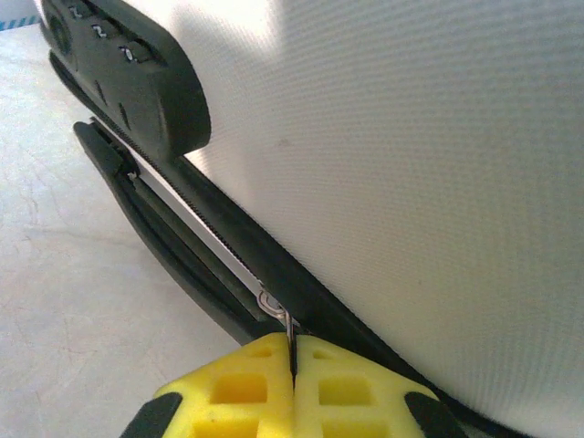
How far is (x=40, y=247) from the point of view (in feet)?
0.787

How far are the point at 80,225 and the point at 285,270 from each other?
214 mm

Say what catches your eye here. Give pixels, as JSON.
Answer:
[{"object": "combination lock", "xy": [128, 64]}, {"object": "white shell", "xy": [411, 137]}]

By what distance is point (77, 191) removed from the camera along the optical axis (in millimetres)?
273

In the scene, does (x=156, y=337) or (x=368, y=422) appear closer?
(x=368, y=422)

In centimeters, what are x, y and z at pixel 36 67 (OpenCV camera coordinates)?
(-26.8, -16.3, 38.0)

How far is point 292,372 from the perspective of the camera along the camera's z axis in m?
0.073

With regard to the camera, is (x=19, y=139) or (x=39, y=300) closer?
(x=39, y=300)

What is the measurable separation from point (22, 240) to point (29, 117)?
5.84 inches

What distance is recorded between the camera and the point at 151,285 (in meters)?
0.227

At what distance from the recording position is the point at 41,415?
17.9cm

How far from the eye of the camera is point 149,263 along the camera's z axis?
0.237 metres

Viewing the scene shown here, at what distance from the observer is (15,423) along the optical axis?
176mm

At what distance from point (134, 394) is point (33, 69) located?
1.207 feet

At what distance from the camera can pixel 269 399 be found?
0.206 ft

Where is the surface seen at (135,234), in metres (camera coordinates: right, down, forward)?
(-0.107, 0.010, 0.252)

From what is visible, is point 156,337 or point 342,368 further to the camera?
point 156,337

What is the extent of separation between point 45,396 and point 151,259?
9.2 cm
